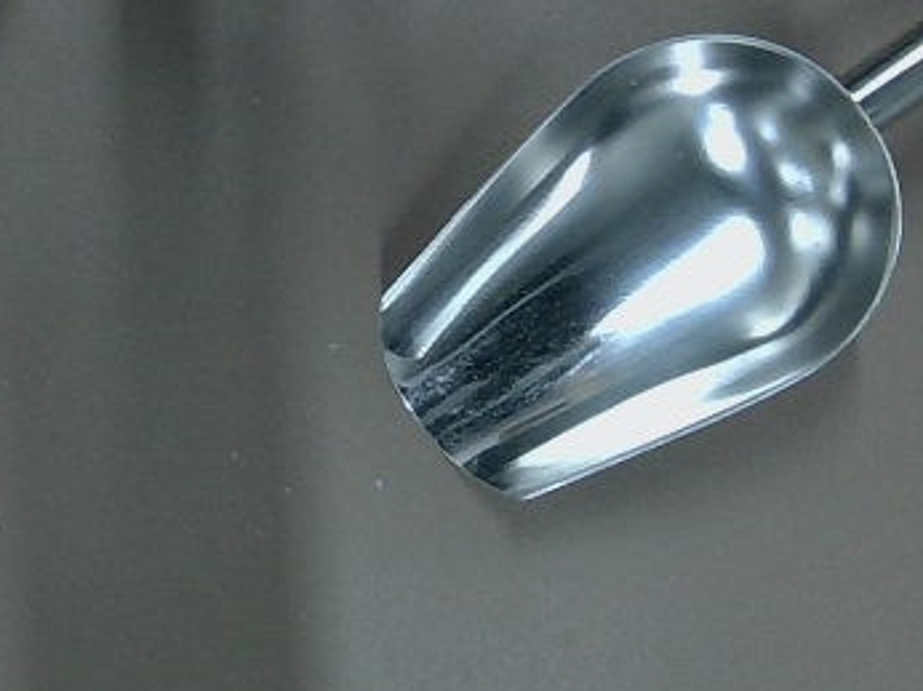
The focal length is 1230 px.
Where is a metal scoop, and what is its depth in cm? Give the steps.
Location: (678, 249)
Edge pixels: (735, 38), (871, 310)
Size in the image = √((871 − 735)² + (310 − 38)²) = 304 px
Real size ≈ 7.9 cm
Depth = focal length × real size / size in the image = 1230 × 7.9 / 304 = 32.0 cm
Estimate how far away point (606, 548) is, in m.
0.358
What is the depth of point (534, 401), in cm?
34.8
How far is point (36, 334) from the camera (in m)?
0.370
